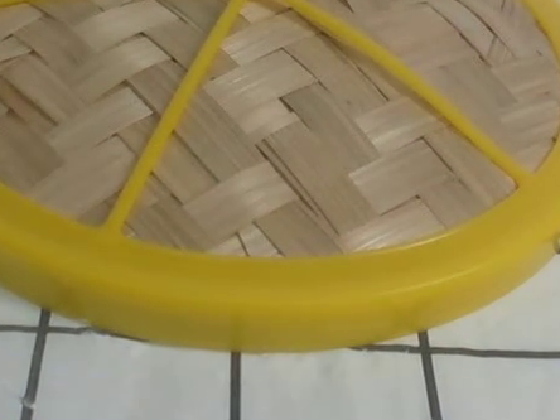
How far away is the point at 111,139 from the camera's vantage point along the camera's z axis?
0.301m

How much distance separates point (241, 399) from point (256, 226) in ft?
0.144

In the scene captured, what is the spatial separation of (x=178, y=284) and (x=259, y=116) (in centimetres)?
5.8

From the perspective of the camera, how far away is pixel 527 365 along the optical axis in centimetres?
28.7

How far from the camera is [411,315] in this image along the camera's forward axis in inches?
11.30

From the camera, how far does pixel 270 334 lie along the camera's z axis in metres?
0.279

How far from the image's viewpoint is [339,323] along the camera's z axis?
27.9cm

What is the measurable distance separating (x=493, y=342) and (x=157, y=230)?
0.090 m

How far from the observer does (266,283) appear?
276 mm

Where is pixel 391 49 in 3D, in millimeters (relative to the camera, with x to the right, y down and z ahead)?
(32, -46, 334)

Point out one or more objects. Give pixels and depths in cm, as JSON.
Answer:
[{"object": "lid", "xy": [242, 109], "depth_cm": 30.8}]

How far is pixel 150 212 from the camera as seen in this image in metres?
0.286

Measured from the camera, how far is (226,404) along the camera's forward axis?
10.64 inches

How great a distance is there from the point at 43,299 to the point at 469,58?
146 mm

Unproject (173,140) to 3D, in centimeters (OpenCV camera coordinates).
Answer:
(-2.8, -1.8, 30.0)
